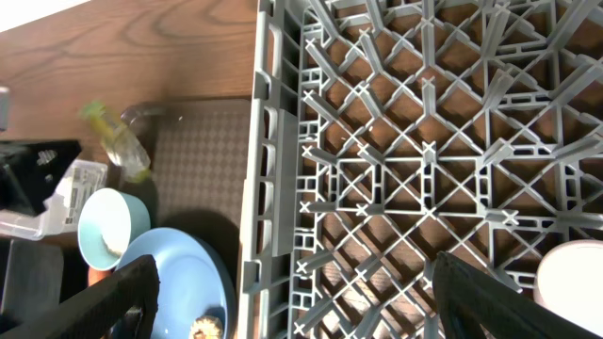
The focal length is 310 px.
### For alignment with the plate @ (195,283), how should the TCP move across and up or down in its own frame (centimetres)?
Move the gripper 14.4 cm to the left and 25.0 cm down.

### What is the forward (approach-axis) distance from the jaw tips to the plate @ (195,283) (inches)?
Estimated 9.6 in.

